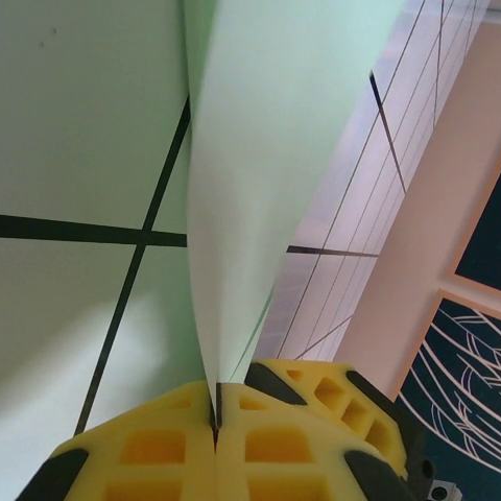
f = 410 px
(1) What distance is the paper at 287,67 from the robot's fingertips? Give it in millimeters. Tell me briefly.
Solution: approx 96 mm
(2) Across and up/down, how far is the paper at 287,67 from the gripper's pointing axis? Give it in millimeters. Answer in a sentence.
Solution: Go 21 mm to the right and 67 mm up.
